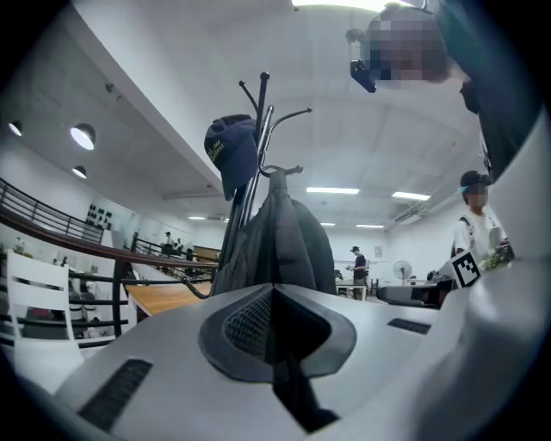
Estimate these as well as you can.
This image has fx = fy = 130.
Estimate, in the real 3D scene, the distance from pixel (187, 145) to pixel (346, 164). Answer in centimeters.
Just about 335.7 centimeters.
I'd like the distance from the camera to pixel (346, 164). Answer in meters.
Looks like 2.909 meters.
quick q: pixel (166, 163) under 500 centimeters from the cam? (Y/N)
Y
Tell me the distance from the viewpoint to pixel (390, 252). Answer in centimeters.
Maybe 432.5 centimeters.
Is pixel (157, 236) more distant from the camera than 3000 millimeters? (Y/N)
Y
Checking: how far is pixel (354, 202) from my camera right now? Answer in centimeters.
Estimated at 430.0 centimeters.
